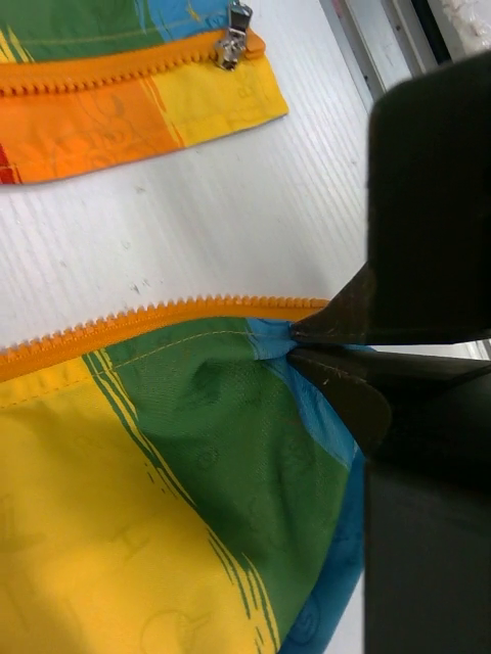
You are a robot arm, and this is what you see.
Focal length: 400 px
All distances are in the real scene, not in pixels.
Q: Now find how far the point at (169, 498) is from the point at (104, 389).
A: Approx. 1.6 inches.
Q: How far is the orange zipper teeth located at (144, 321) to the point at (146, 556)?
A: Approx. 2.9 inches.
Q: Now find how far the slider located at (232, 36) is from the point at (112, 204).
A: Approx. 3.3 inches.
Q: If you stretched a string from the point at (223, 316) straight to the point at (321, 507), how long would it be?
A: Approx. 3.0 inches.
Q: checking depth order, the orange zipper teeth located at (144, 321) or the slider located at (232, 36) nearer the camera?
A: The orange zipper teeth.
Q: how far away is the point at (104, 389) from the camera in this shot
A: Approx. 4.9 inches.
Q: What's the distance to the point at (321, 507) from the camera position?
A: Approx. 5.6 inches.
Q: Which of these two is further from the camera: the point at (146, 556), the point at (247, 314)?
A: The point at (247, 314).
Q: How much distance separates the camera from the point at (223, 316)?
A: Approx. 5.5 inches.
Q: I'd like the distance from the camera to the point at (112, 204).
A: Approx. 5.3 inches.
